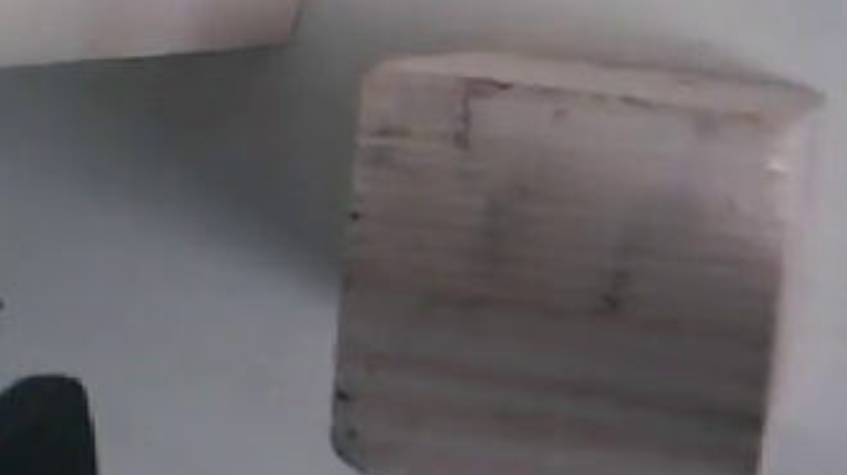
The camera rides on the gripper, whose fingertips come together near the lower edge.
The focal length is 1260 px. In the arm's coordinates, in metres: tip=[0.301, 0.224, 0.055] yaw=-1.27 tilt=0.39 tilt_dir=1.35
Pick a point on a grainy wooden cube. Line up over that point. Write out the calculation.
Grainy wooden cube: at (571, 299)
Where the gripper would land: (571, 377)
Error right in the image ≈ 0.000 m
Error up in the image ≈ 0.009 m
Image right, in the arm's axes = (cos(yaw), sin(yaw)) = (cos(-1.27), sin(-1.27)) = (0.296, -0.955)
Image up, in the arm's axes = (-sin(yaw), cos(yaw)) = (0.955, 0.296)
Move = error right * image right + error up * image up = 0.000 * (0.296, -0.955) + 0.009 * (0.955, 0.296) = (0.009, 0.003) m
Goal = tip + move = (0.301, 0.224) + (0.009, 0.003) = (0.310, 0.227) m
Distance to move = sqrt(0.009^2 + 0.003^2) = 0.009 m
Already lined up (within 0.02 m)? 0.009 < 0.02, so yes
